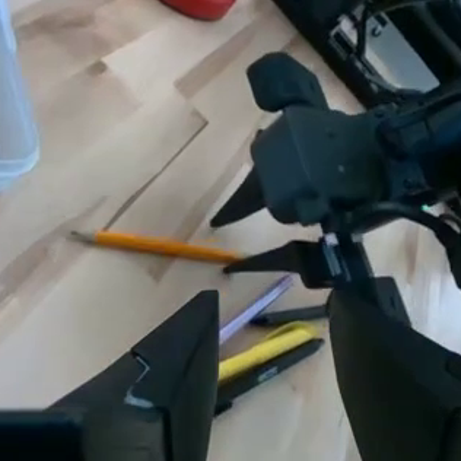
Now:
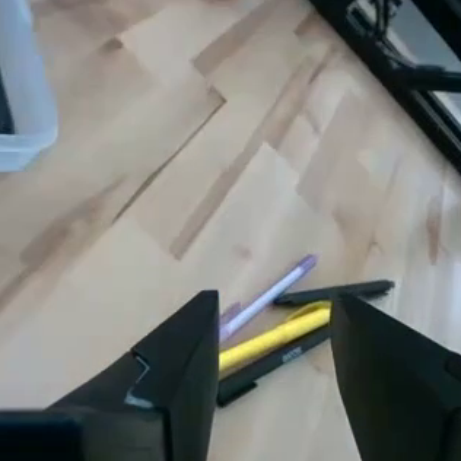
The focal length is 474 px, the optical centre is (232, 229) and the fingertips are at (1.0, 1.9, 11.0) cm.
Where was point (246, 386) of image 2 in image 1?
[223, 405]
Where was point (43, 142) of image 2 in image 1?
[24, 166]
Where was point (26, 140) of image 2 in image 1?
[8, 165]
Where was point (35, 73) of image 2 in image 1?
[19, 99]
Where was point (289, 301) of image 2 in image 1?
[267, 320]
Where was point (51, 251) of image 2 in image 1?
[30, 273]
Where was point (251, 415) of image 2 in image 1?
[227, 432]
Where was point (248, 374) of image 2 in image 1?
[227, 392]
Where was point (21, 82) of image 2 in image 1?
[4, 107]
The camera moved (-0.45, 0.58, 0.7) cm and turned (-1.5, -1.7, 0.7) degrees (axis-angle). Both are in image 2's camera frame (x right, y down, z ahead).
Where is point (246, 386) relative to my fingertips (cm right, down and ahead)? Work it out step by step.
In image 1: (223, 405)
Lens distortion: small
Without the rotation = (223, 405) rotated by (1.5, 1.7, -0.7) degrees = (239, 391)
Shift in x = 239 - 246 = -7 px, too small to triangulate
Depth by eye ≈ 26.6 cm
Right of the camera = (x - centre x) · depth / focal length = (246 - 232) · 26.6 / 474 = 0.8 cm
Down from the camera = (y - centre y) · depth / focal length = (386 - 229) · 26.6 / 474 = 8.8 cm
Offset = (right, down, depth) - fingertips = (0.8, 8.8, 26.6) - (1.0, 1.9, 11.0) = (-0.2, 6.9, 15.6) cm
Would closing now pinch that exact spot? no
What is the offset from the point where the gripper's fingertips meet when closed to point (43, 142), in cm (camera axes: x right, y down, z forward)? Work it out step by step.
In image 1: (24, 166)
Lens distortion: small
Without the rotation = (24, 166) rotated by (1.5, 1.7, -0.7) degrees = (39, 157)
Shift in y = 157 - 142 = 15 px
Pixels from centre = 157 - 229 = -72 px
Depth = (focal length · move down - pixels from centre · move ahead) / shift = (474 · 0.58 - (-72) · 0.7) / 15 = (274.92 - (-50.4)) / 15 = 325.32 / 15 = 21.7 cm
Right of the camera = (x - centre x) · depth / focal length = (43 - 232) · 21.7 / 474 = -8.7 cm
Down from the camera = (y - centre y) · depth / focal length = (142 - 229) · 21.7 / 474 = -4.0 cm
Offset = (right, down, depth) - fingertips = (-8.7, -4.0, 21.7) - (1.0, 1.9, 11.0) = (-9.7, -5.9, 10.7) cm
Would closing now pinch that exact spot? no
